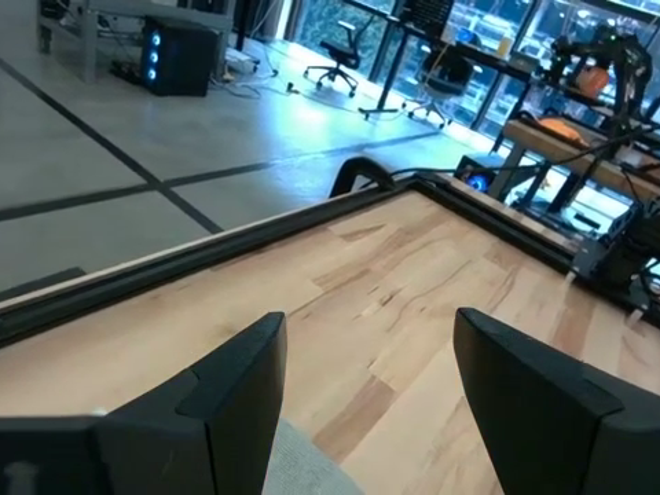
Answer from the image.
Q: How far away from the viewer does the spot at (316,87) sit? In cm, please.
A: 469.0 cm.
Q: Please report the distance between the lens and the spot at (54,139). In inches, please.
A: 88.1 in.
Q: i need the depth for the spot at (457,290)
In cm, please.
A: 58.9 cm.
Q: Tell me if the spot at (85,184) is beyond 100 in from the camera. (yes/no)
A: No.
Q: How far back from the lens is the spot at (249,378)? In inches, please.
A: 2.9 in.
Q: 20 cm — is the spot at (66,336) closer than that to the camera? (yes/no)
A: No.
